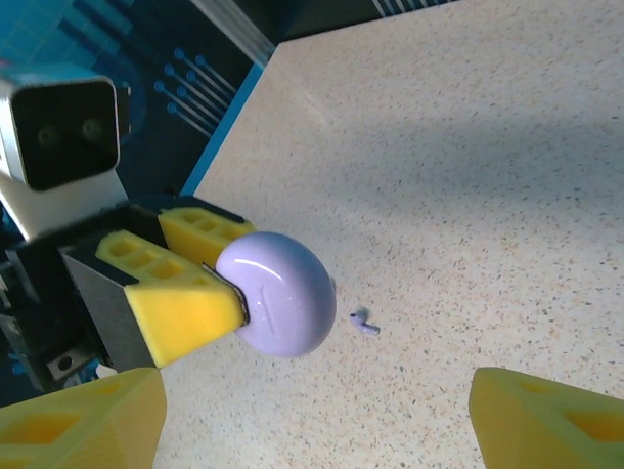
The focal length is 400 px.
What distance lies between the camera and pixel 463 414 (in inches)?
11.90

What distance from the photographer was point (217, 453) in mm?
437

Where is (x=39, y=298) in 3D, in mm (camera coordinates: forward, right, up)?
(157, -108, -25)

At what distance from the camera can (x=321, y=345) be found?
413 millimetres

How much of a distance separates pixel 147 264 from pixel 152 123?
26.97 inches

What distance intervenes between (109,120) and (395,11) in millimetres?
552

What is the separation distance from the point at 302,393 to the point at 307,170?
0.970ft

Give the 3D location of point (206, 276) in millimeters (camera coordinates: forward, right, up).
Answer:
(141, -37, -15)

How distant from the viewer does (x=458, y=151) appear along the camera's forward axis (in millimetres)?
414

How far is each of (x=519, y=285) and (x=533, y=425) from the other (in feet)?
0.93

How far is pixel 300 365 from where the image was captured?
419 millimetres

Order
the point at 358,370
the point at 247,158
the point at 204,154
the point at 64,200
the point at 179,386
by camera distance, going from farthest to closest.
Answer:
1. the point at 204,154
2. the point at 247,158
3. the point at 179,386
4. the point at 358,370
5. the point at 64,200

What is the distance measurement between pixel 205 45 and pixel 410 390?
0.73 m

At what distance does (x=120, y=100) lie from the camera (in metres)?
0.17

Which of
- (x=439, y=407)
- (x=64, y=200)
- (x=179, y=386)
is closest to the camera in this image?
(x=64, y=200)

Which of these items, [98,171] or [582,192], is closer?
[98,171]

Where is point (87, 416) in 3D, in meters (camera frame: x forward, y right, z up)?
(0.068, -0.039, -0.031)

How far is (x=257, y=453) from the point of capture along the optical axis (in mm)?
404

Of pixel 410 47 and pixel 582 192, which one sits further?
pixel 410 47

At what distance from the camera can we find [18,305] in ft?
0.52

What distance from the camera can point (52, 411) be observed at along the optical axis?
0.233 feet

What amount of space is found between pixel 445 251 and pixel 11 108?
334 mm

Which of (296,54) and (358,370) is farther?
(296,54)
